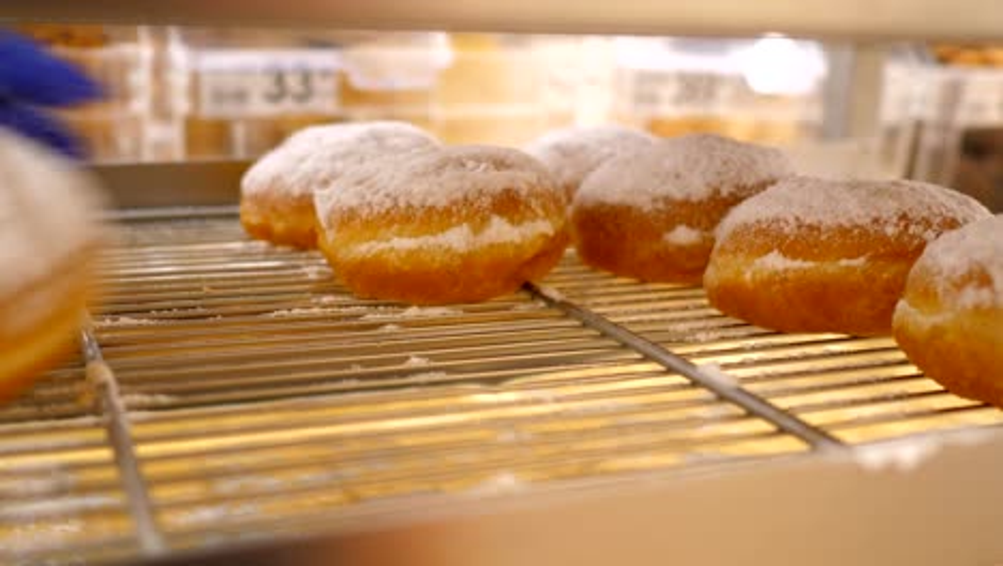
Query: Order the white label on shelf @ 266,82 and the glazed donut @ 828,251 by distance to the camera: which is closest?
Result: The nearer one is the glazed donut.
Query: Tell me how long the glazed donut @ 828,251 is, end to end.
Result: Looks like 9.6 centimeters.
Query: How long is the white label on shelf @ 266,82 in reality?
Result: close to 8.0 centimeters
